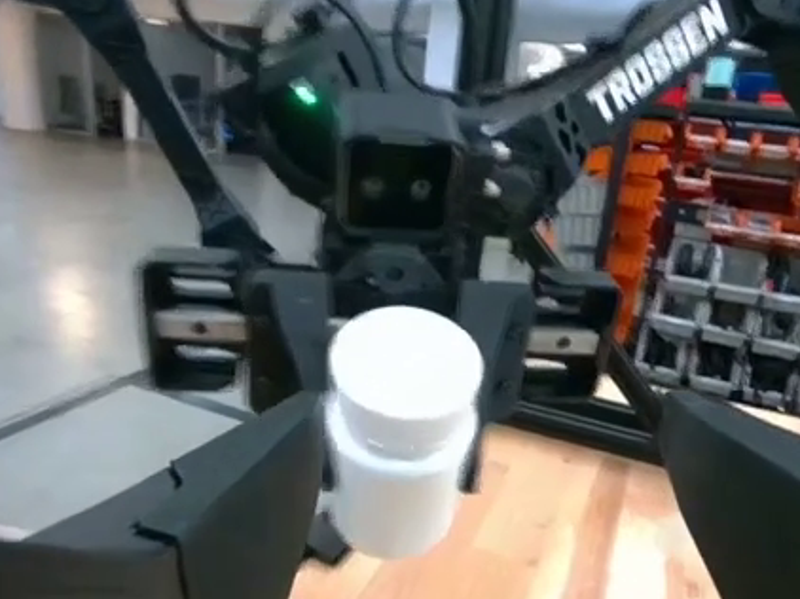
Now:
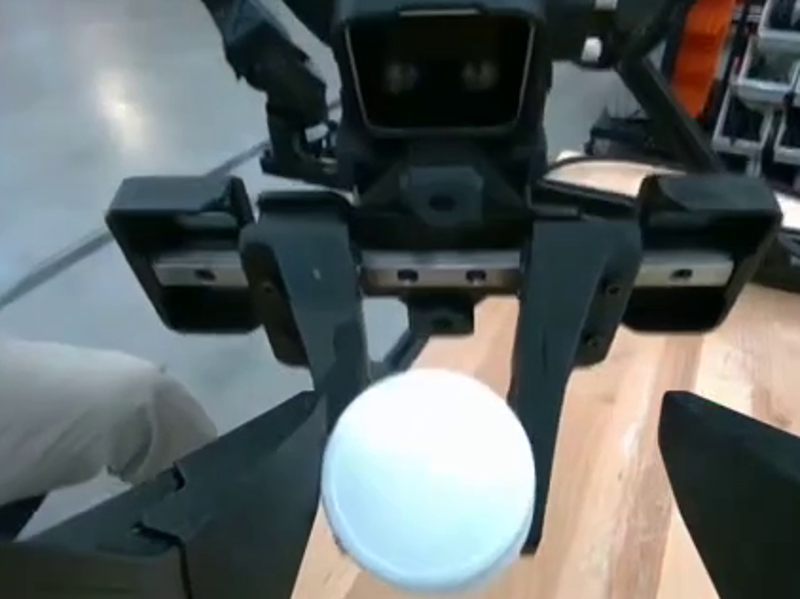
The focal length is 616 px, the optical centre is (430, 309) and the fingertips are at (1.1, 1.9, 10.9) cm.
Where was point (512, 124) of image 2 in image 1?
[440, 230]
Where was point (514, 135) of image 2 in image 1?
[442, 239]
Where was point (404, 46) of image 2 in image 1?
[378, 164]
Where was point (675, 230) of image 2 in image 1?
[557, 314]
